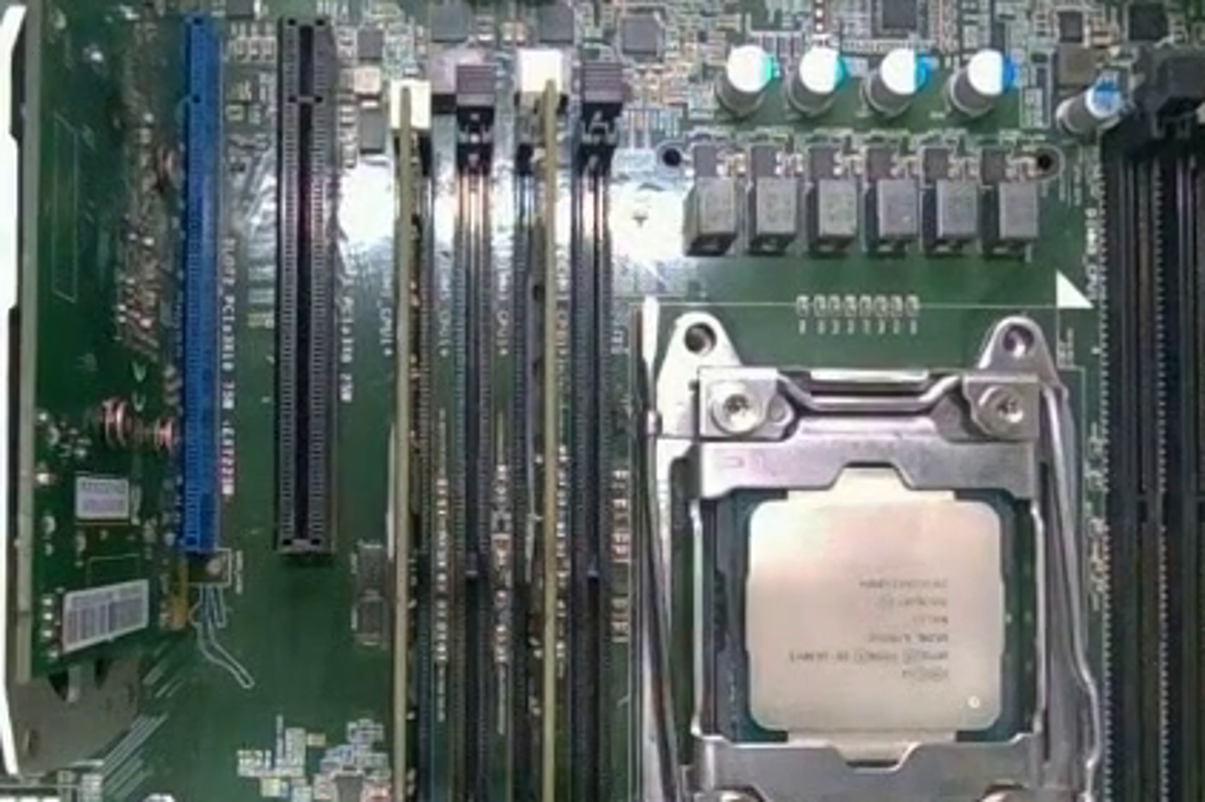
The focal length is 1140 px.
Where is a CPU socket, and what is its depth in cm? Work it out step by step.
Location: (869, 689)
Edges: (638, 607), (1083, 607)
Apparent span = 1083 - 638 = 445 px
Physical span ≈ 7.7 cm
Distance from the camera = focal length × physical span / apparent span = 1140 × 7.7 / 445 = 19.7 cm
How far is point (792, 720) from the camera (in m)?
0.19
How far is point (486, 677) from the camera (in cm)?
19.3
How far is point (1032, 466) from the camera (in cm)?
19.1
